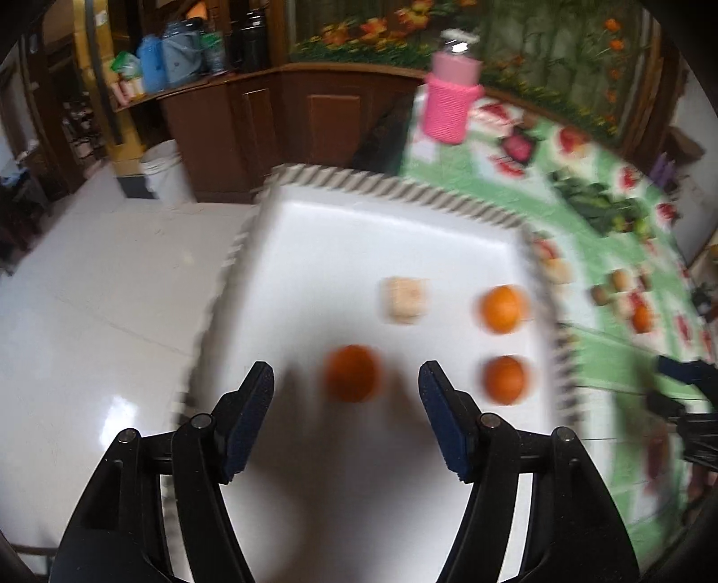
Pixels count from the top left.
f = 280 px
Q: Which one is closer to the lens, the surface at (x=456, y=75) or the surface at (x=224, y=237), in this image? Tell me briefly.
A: The surface at (x=456, y=75) is the nearer one.
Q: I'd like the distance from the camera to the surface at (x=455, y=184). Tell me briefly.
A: 0.291 meters from the camera.
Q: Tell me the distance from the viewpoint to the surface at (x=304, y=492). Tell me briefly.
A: It's 0.113 meters away.
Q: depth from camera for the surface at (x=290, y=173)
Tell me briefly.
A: 0.200 meters or so.
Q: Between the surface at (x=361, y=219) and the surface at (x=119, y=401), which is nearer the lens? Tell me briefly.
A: Pretty sure it's the surface at (x=361, y=219).
